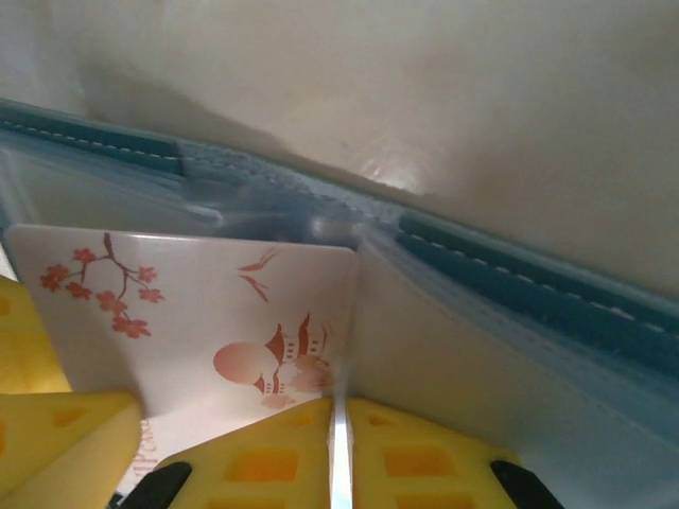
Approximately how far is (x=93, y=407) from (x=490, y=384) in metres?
0.070

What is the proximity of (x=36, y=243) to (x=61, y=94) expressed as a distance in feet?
0.156

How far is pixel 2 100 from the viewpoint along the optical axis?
0.101 m

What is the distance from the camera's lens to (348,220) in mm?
66

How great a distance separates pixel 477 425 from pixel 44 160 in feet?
0.312

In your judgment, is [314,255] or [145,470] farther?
[145,470]

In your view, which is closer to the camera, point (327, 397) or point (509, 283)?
point (509, 283)

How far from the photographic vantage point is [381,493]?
56mm

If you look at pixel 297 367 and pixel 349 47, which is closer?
pixel 349 47

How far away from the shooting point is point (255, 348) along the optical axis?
76 mm

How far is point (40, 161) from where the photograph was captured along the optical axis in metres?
0.081

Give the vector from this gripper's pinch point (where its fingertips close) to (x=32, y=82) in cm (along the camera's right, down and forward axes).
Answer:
(-7.1, -7.6, 0.1)

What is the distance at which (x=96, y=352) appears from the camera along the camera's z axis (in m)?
0.076

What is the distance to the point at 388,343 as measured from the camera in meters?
0.074

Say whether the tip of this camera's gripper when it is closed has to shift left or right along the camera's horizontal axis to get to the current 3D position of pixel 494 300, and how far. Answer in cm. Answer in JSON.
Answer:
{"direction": "right", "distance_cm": 2.2}

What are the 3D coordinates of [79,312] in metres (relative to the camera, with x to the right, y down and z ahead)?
(-0.045, 0.009, 0.071)

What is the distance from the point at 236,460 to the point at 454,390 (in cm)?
3.8

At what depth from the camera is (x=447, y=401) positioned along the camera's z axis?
73 mm

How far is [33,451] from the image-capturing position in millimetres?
64

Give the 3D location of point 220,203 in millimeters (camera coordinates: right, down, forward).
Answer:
(-21, -10, 73)

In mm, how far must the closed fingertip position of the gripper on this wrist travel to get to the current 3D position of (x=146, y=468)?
47

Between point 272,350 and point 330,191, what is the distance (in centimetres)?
3.1

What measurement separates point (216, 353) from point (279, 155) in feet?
0.123

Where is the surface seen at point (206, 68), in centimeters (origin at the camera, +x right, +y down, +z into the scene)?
(-2.2, -3.1, 6.8)
